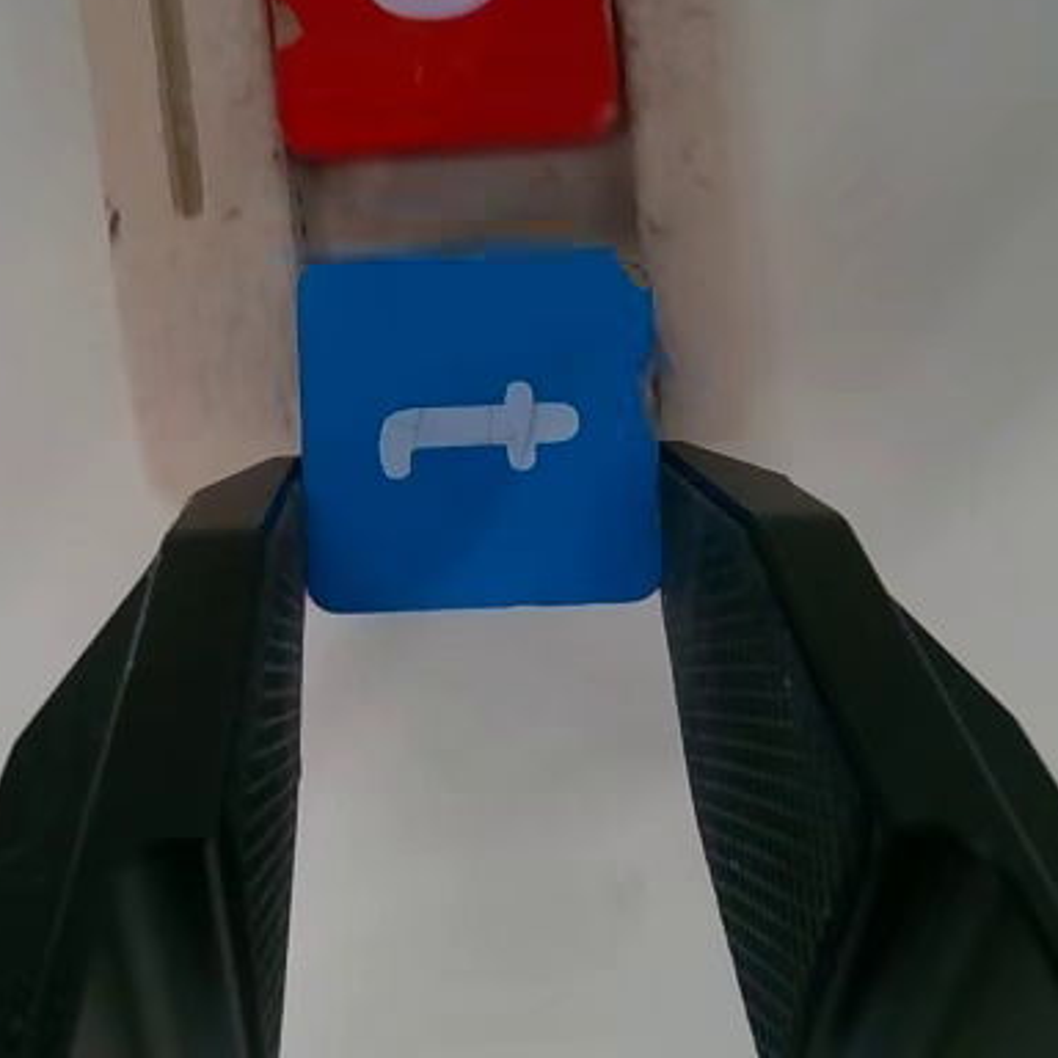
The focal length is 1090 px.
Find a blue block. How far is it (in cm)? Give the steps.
Location: (480, 464)
Edges: (305, 436), (652, 424)
Apparent span = √((652 - 305)² + (436 - 424)²) = 347 px
Real span ≈ 3.0 cm
Distance from the camera = focal length · real span / apparent span = 1090 · 3.0 / 347 = 9.4 cm
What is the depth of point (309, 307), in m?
0.096
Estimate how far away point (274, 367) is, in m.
0.115
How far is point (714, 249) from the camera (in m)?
0.112
